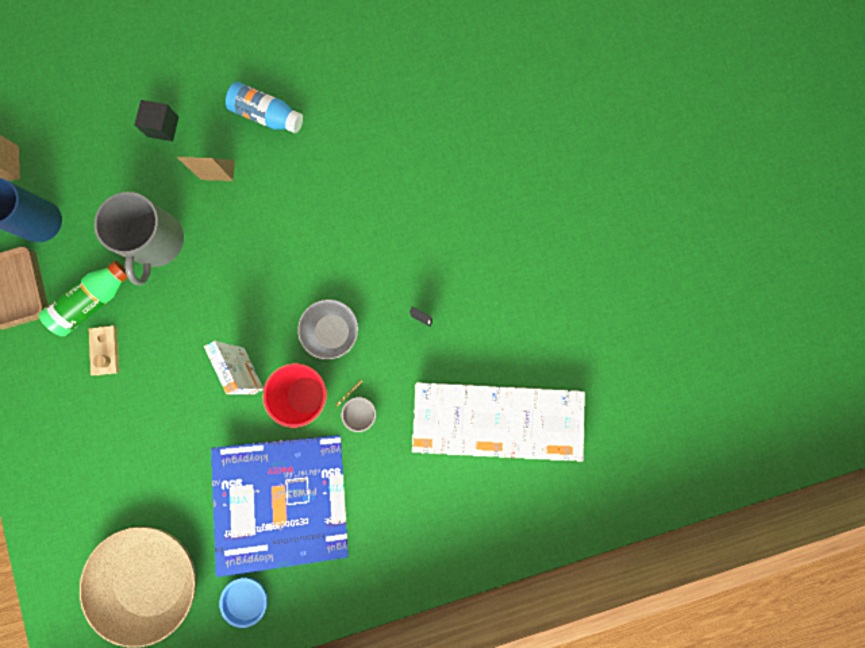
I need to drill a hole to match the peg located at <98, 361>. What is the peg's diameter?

0.019 m

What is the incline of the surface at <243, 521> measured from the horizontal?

14 deg

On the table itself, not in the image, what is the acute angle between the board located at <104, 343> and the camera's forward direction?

6 deg

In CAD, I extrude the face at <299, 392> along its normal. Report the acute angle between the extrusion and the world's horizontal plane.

90 deg

